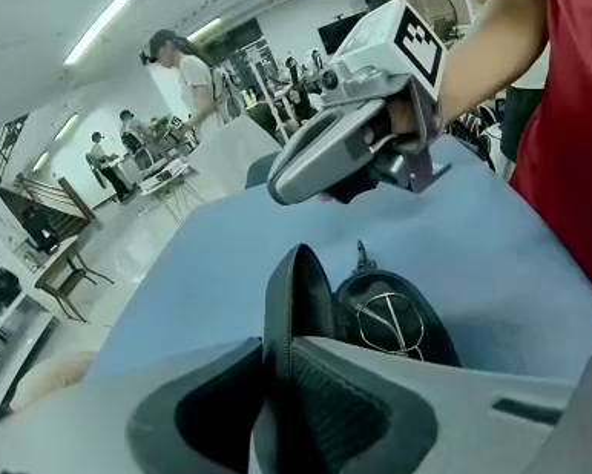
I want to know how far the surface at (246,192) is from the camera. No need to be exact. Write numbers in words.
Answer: Fifty-two centimetres.
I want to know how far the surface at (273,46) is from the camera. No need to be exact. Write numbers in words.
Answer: Four hundred fifty-six centimetres.
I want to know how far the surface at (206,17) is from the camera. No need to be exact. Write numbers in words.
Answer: Three hundred seventeen centimetres.
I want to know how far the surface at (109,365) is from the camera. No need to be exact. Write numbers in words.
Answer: Twenty-six centimetres.
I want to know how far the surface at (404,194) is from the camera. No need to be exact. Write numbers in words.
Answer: Thirty-one centimetres.
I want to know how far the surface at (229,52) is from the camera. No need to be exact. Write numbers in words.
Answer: Four hundred fifty-seven centimetres.
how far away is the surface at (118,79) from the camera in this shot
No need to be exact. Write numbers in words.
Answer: Three hundred seventeen centimetres.
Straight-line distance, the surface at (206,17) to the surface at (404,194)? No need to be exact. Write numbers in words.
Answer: Five hundred thirty-four centimetres.
